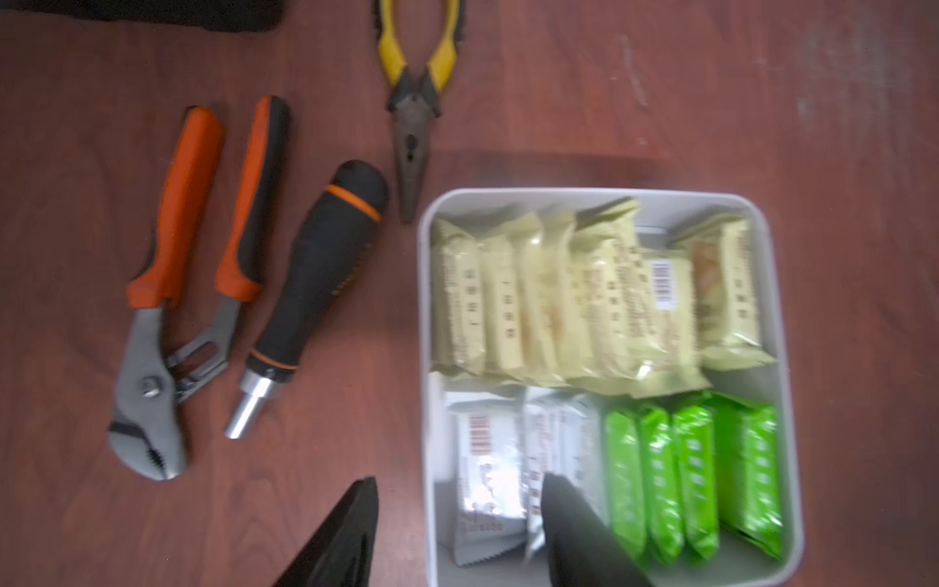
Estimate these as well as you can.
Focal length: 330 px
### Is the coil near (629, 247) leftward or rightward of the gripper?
Coil not visible.

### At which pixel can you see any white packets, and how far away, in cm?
(487, 458), 19 centimeters

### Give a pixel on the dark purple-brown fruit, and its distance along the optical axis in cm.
Not in frame.

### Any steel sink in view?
No.

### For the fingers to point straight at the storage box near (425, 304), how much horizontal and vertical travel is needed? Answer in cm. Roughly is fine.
left: 2, then up: 1

